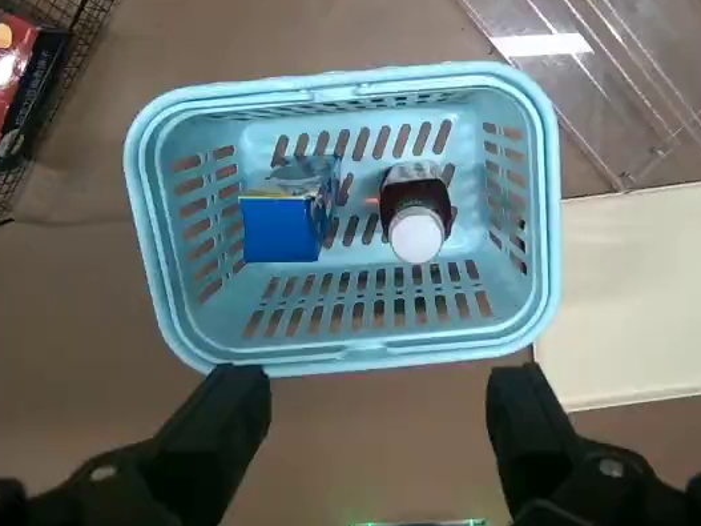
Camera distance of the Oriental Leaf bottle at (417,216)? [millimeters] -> 368 mm
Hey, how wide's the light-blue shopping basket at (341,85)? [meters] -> 0.321 m
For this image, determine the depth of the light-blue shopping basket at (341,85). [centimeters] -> 37.4 cm
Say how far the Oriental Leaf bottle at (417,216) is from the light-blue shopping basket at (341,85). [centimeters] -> 11.0 cm
